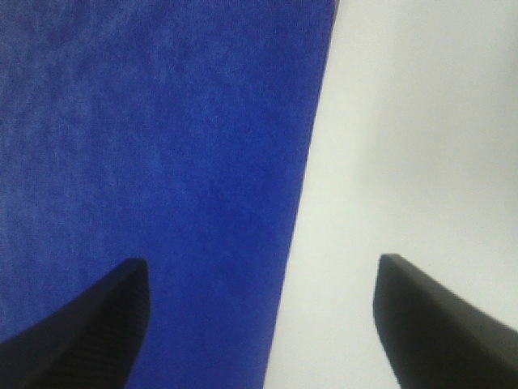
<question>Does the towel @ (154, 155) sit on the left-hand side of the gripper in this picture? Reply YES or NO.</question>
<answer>YES.</answer>
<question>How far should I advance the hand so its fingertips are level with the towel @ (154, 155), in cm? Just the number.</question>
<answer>20.2</answer>
